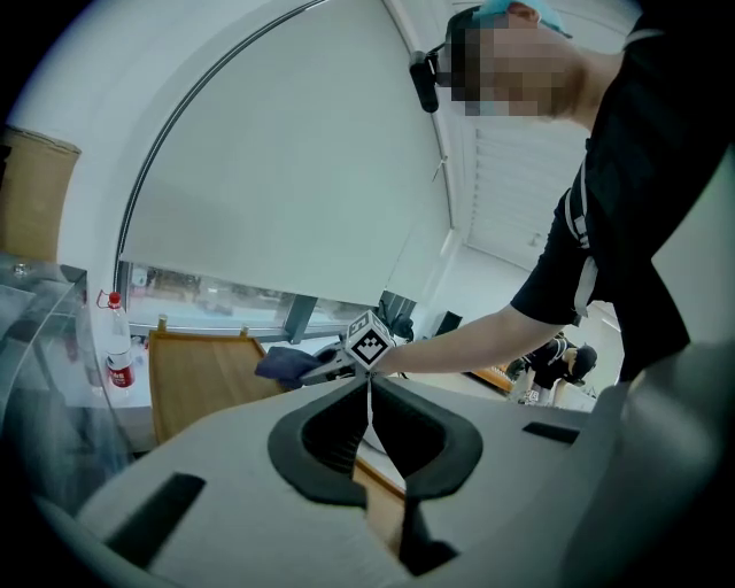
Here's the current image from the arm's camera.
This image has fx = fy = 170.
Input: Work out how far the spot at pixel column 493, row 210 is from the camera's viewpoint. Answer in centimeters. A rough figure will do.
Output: Roughly 248 centimeters from the viewpoint.
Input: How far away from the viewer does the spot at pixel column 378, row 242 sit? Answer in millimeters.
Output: I'd say 1327 millimeters.
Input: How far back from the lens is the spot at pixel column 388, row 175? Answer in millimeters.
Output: Its depth is about 1077 millimeters.
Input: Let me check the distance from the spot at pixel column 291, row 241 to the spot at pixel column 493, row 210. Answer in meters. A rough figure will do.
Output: About 3.31 meters.
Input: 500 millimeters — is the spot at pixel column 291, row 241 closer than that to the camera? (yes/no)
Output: No
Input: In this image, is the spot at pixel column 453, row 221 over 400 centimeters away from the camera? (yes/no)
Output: No
